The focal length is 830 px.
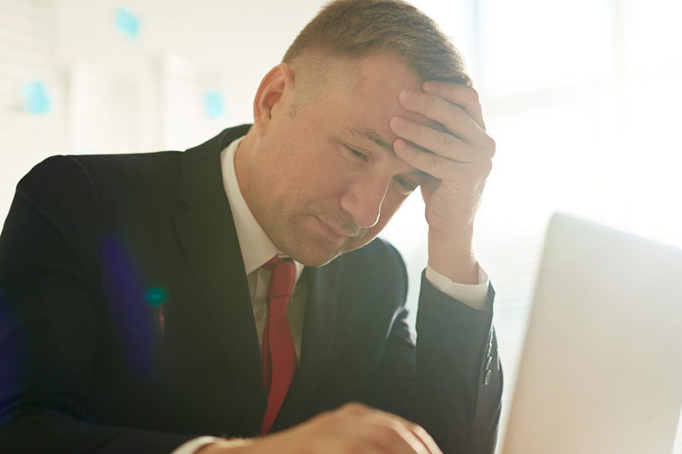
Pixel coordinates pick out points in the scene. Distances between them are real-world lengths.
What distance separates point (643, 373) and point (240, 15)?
3.12m

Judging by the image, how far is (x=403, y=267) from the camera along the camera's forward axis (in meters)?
1.75

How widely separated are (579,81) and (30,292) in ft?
8.92

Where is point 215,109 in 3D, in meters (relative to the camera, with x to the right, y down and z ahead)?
(-0.53, -0.50, 3.52)

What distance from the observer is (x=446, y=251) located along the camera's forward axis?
4.59 ft

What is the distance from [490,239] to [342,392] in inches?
82.5

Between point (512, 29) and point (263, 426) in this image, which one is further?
point (512, 29)

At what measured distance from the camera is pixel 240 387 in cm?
131

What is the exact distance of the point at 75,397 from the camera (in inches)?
40.4

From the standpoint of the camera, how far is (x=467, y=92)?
4.40 ft

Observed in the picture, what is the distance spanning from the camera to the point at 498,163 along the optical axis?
11.4 ft

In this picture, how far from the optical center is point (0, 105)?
2657mm

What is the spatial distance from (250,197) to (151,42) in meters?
1.93

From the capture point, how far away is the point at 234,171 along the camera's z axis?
1.53 meters

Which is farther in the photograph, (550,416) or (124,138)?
(124,138)

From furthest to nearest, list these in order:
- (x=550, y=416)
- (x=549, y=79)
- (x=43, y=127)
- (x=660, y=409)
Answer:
(x=549, y=79) → (x=43, y=127) → (x=660, y=409) → (x=550, y=416)

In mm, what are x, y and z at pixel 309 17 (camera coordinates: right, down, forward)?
(-151, -1015, 4043)

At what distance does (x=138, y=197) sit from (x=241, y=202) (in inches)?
7.6

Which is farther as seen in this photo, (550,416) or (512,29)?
(512,29)

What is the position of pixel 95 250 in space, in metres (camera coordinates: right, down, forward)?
(-0.36, 0.04, 1.24)

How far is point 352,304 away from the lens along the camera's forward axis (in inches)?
62.8

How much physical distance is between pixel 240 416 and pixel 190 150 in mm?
501

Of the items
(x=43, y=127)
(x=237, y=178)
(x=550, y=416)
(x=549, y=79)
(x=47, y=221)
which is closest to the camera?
(x=550, y=416)
